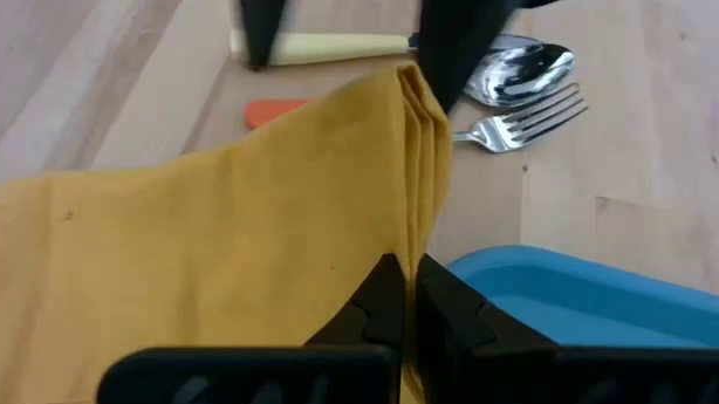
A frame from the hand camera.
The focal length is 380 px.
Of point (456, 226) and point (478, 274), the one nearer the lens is point (478, 274).
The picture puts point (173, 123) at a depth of 20.8cm.
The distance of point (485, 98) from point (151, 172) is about 18.9cm.
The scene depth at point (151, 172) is 18.9cm.
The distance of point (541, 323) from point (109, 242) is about 21.2cm.
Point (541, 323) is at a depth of 18.8cm.
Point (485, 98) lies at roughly 22.8cm from the camera.
